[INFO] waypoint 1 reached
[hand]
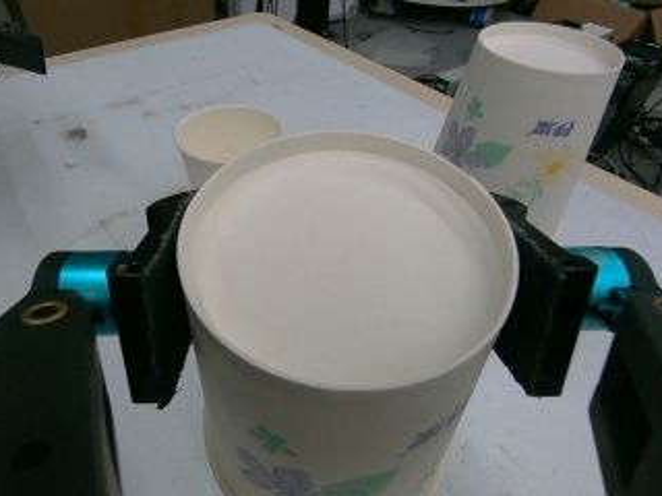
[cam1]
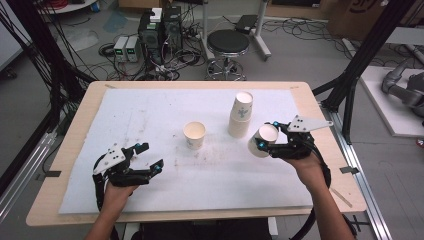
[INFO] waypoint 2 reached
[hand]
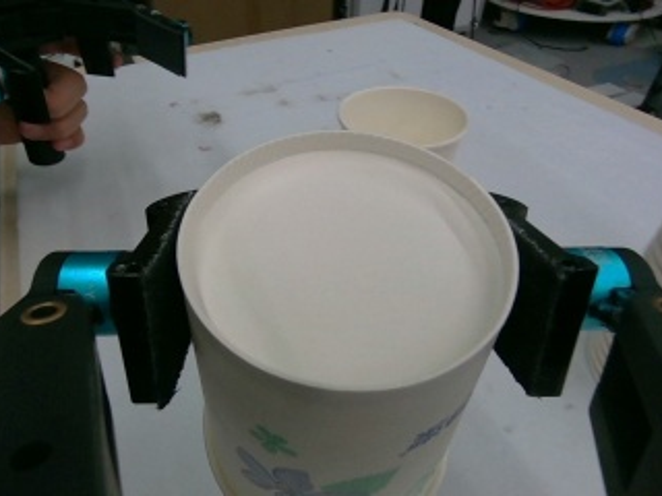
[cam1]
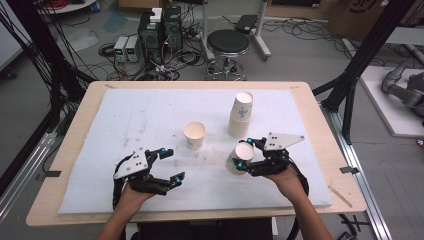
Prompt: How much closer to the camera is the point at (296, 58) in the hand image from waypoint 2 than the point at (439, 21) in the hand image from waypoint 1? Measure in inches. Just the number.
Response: 87

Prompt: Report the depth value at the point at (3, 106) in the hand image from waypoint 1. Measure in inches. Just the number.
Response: 18

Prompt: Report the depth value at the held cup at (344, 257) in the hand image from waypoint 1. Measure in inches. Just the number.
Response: 3

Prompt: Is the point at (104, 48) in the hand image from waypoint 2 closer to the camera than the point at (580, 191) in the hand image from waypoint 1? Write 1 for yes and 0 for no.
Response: 1

